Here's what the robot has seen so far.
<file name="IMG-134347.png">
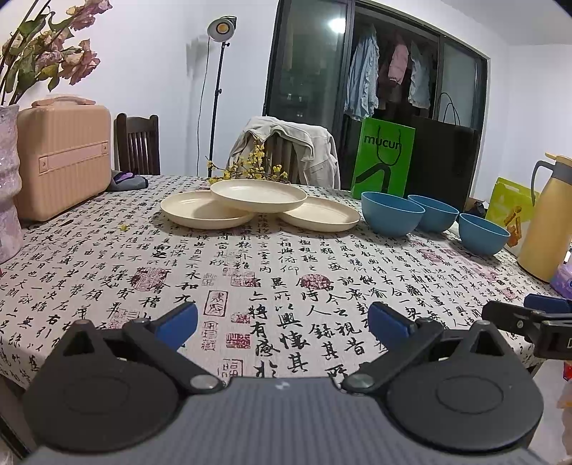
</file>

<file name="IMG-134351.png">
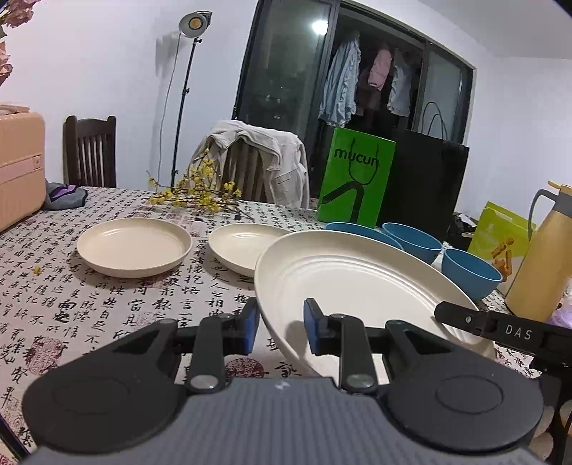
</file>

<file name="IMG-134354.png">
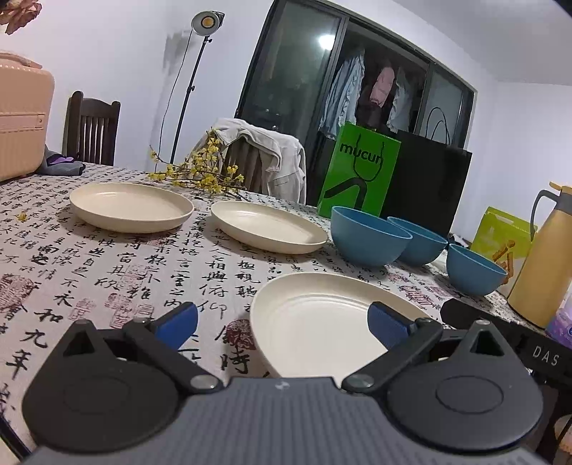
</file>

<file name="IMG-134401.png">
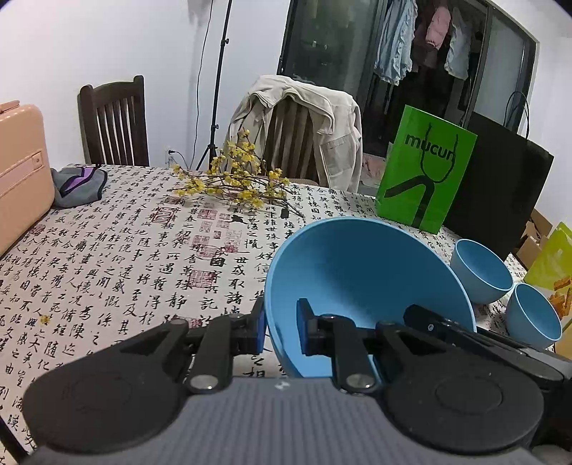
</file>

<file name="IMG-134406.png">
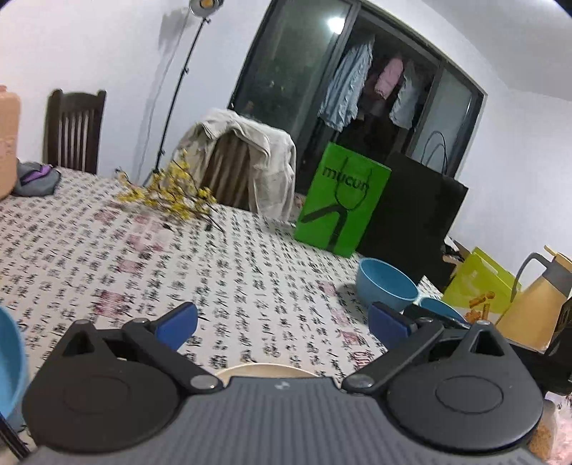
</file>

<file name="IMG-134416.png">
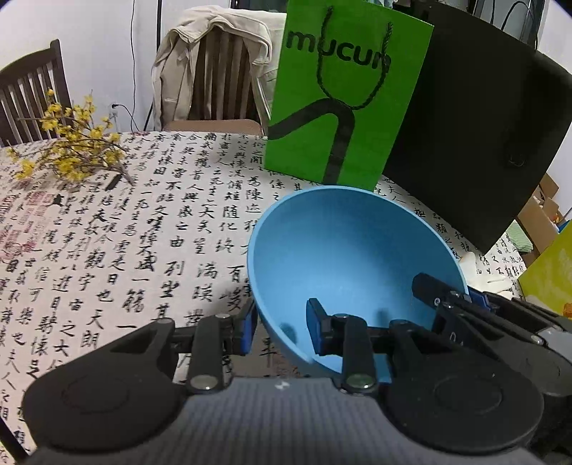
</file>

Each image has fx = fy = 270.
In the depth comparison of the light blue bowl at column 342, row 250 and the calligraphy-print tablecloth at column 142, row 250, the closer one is the light blue bowl.
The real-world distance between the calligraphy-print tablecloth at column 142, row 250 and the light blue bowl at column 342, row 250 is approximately 21.4 centimeters.
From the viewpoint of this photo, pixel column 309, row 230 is 21.1 centimeters away.
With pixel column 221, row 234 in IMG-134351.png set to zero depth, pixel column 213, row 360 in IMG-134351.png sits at -42.5 centimeters.
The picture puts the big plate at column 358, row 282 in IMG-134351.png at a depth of 21.6 centimeters.
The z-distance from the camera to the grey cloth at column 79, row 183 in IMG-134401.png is 48.3 centimeters.
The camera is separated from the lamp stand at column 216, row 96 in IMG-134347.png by 171.8 centimeters.
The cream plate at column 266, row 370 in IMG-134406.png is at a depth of 28.0 centimeters.
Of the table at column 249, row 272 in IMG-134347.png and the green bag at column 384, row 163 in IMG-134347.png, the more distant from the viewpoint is the green bag.
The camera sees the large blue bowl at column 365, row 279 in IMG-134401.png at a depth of 21.7 centimeters.
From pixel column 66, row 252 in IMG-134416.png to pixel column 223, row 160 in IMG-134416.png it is 27.1 centimeters.
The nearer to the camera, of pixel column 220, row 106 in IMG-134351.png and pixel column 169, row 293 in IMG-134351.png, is pixel column 169, row 293 in IMG-134351.png.
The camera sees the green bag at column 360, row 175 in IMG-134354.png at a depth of 70.9 centimeters.
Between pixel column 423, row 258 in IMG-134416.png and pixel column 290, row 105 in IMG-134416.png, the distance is 25.6 centimeters.
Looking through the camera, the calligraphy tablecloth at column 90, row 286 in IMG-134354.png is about 18.7 centimeters away.
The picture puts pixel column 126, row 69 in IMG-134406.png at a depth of 104.5 centimeters.
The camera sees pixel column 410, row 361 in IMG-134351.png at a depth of 6.7 centimeters.
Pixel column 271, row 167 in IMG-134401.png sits 128.3 centimeters from the camera.
